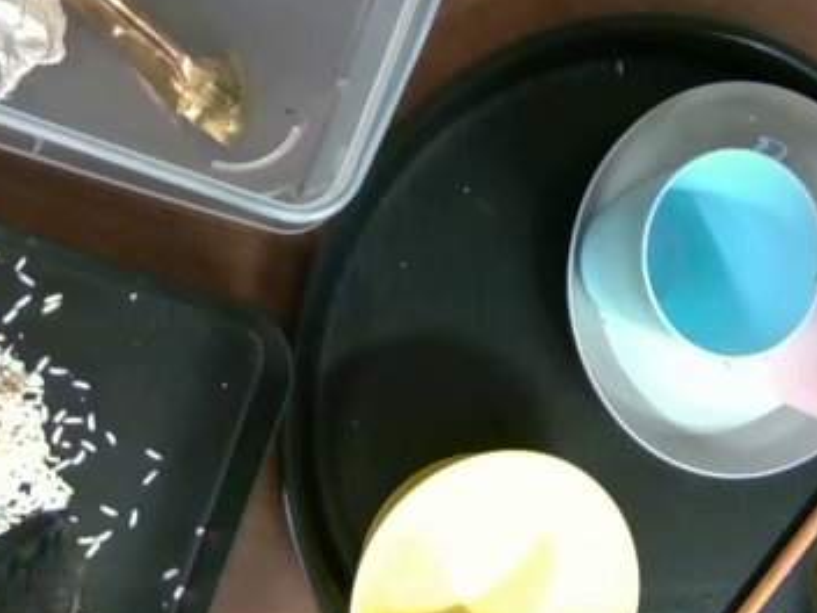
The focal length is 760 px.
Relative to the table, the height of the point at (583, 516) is 35 mm.
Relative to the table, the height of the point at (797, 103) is 22 mm.
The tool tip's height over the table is 235 mm.
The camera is 328 mm above the table.
